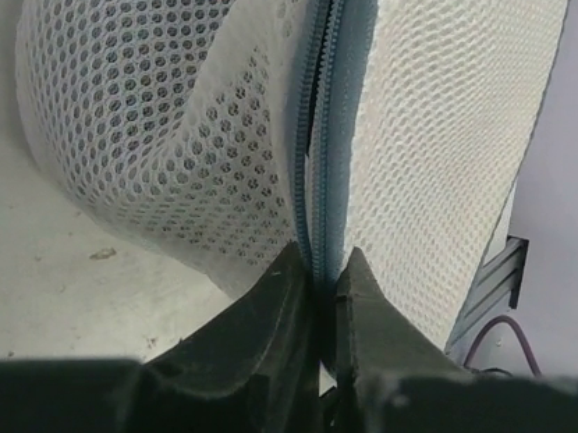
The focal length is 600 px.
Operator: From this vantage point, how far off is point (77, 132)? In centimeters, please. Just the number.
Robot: 16.6
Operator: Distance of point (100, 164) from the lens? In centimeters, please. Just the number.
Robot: 16.3
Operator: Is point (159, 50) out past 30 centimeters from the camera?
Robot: No.
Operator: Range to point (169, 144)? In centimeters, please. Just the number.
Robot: 15.0
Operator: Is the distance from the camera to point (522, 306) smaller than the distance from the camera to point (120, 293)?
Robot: No.
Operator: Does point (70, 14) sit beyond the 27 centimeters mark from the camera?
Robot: No.
